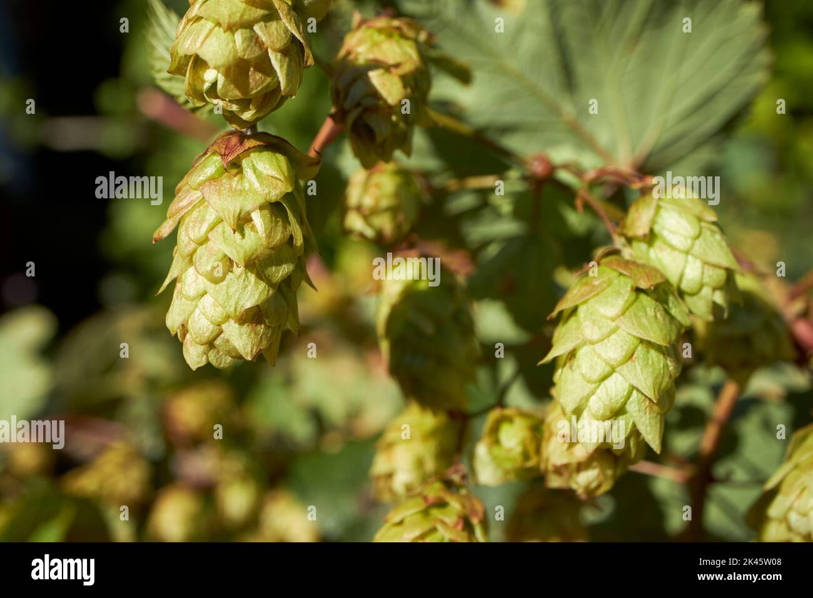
### Of the sunlit hop cone near (237, 249) and point (485, 164), is the latter farther from the camera?
yes

### which of point (651, 390) and point (590, 107) does the camera see from farther away
point (590, 107)

### How far into the scene is point (414, 275), counting from the camera?
23.3 centimeters

